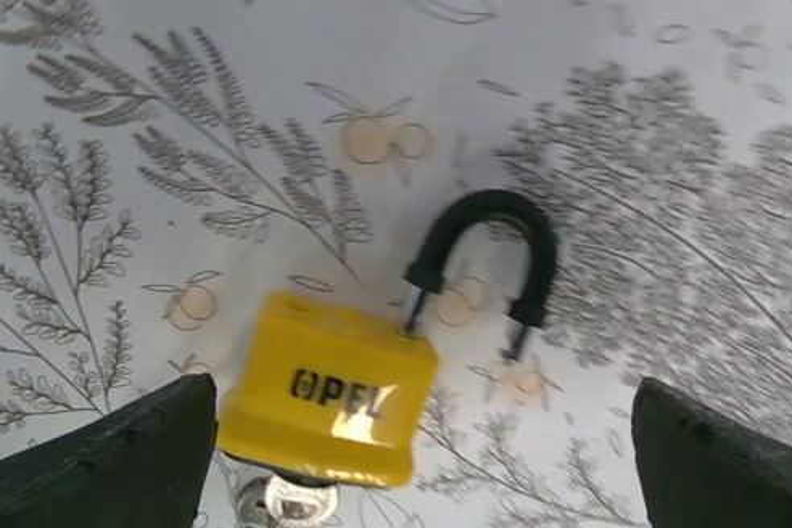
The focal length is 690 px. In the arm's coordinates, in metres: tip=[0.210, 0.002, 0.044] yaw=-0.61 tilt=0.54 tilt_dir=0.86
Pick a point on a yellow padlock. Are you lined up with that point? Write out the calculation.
Yellow padlock: pixel (330, 409)
Where the gripper would land: (415, 365)
Gap right in the picture: about -0.019 m
Gap up in the picture: about -0.007 m
Picture right, in the arm's axes = (cos(yaw), sin(yaw)) = (cos(-0.61), sin(-0.61)) = (0.820, -0.573)
Picture up, in the arm's axes = (-sin(yaw), cos(yaw)) = (0.573, 0.820)
Move = gap right * picture right + gap up * picture up = -0.019 * (0.820, -0.573) + (-0.007) * (0.573, 0.820) = (-0.020, 0.005) m
Target = tip + move = (0.210, 0.002) + (-0.020, 0.005) = (0.190, 0.007) m
Distance to move = sqrt((-0.020)^2 + 0.005^2) = 0.021 m
Lined up (within 0.02 m)? 0.021 >= 0.02, so no
